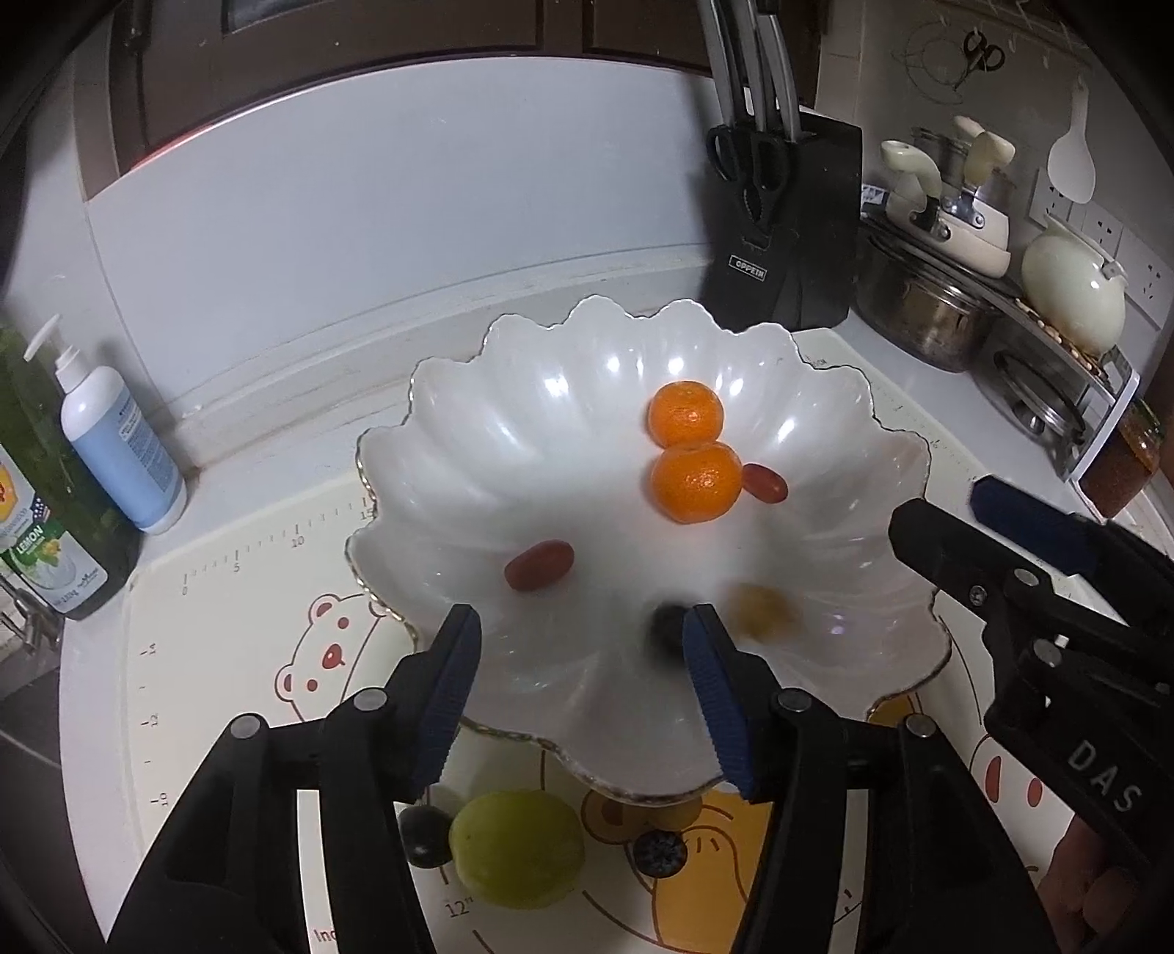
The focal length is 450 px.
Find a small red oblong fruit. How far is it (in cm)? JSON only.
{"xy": [548, 561], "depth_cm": 20.5}
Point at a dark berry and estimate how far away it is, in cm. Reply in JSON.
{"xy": [658, 853], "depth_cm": 13.1}
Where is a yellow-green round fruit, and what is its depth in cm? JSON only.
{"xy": [515, 846], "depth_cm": 11.1}
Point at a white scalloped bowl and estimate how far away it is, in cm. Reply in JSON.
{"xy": [519, 445], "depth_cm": 26.6}
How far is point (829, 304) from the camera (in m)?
0.386
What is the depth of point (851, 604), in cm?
19.3
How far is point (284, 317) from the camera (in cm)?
26.2
